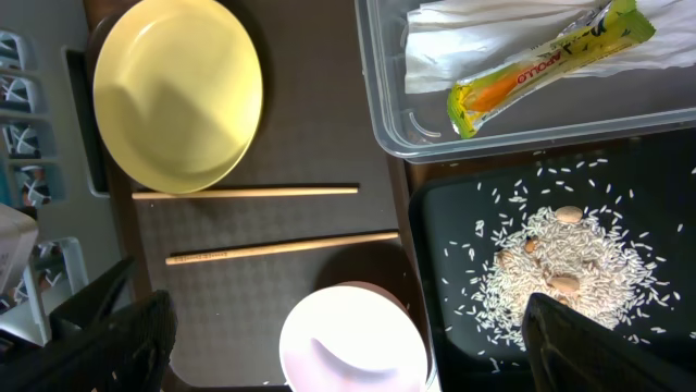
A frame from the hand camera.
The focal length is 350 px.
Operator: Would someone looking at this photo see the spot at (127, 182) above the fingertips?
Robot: yes
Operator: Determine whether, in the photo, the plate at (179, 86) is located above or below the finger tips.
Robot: above
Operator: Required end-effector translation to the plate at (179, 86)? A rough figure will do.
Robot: left: 164 millimeters, up: 24 millimeters, forward: 285 millimeters
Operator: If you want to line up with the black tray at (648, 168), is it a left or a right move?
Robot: right
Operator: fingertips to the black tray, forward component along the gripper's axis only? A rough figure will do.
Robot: 175 millimeters
